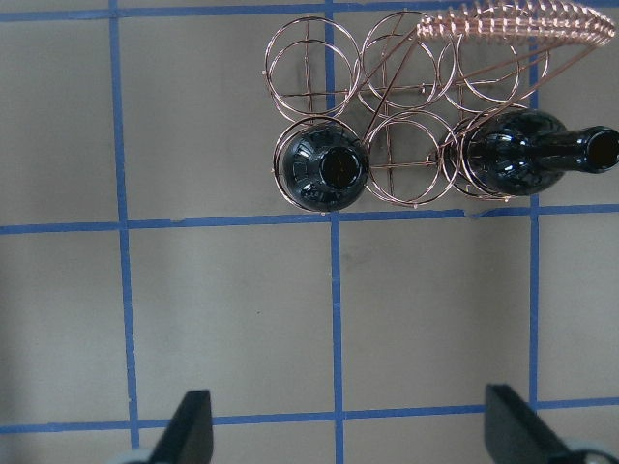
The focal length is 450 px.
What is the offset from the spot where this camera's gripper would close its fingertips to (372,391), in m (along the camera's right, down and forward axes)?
(0.059, 0.135, 0.379)

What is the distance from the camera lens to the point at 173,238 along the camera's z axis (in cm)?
51.9

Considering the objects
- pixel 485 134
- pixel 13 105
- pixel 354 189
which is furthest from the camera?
pixel 13 105

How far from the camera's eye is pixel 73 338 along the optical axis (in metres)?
0.524

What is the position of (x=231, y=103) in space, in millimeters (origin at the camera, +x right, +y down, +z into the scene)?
(-95, -143, 511)

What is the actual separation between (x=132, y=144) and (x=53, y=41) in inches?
5.65

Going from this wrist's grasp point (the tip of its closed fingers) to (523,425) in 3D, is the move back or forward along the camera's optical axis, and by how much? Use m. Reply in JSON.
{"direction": "back", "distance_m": 0.041}

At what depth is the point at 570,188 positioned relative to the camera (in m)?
0.530

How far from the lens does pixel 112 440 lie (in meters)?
0.534

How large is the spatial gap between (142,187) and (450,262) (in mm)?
370

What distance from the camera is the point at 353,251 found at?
52.7cm

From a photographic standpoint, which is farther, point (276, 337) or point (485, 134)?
point (276, 337)

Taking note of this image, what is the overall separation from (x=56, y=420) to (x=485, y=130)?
57.2 cm

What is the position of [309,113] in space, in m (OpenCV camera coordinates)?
(-0.007, -0.130, 0.501)

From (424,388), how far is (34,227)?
1.627 ft

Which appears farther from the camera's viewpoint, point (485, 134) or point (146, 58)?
point (146, 58)

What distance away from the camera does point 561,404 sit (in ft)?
1.800

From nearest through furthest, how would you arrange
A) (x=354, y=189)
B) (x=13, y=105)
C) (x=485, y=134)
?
(x=354, y=189)
(x=485, y=134)
(x=13, y=105)

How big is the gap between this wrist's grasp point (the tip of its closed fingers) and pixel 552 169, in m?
0.241

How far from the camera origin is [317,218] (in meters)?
0.523

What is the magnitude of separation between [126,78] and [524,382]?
0.591 meters

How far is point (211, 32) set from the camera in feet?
1.654

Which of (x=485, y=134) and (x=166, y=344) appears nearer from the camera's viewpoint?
(x=485, y=134)

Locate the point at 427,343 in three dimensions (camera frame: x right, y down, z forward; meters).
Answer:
(0.134, 0.138, 0.537)

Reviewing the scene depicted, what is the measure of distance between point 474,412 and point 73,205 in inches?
21.08

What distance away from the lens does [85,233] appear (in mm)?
516

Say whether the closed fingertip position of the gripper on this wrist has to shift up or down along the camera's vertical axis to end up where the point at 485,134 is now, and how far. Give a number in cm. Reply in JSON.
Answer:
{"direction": "up", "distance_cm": 14.1}
